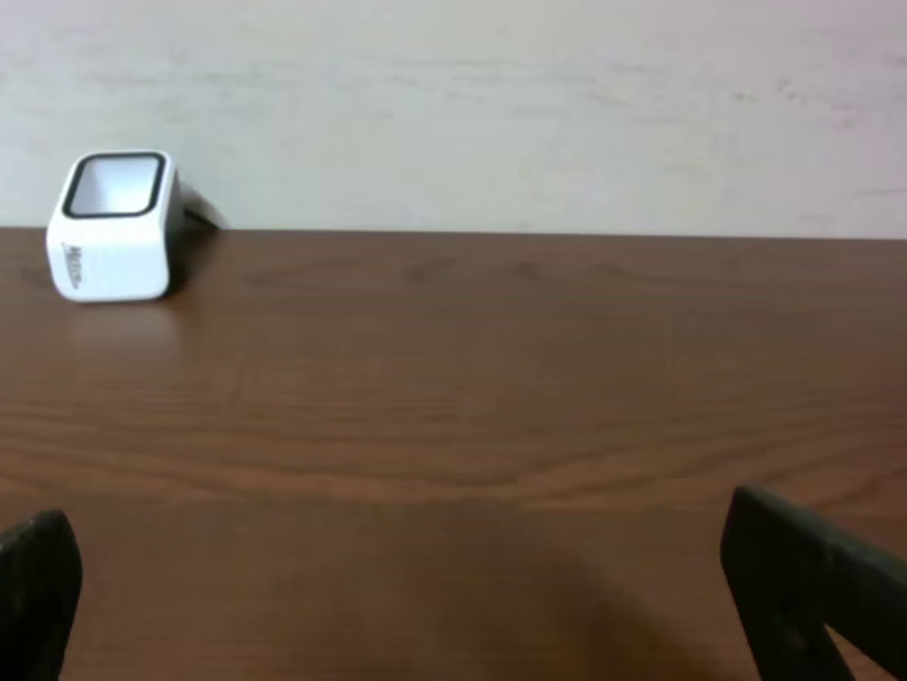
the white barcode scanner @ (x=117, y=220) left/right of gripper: left
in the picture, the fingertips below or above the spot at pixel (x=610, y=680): above
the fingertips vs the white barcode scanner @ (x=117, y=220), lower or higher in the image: lower
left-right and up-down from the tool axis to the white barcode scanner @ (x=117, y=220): 0.203 metres left, 0.050 metres down
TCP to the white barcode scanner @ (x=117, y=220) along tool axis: 0.385 metres
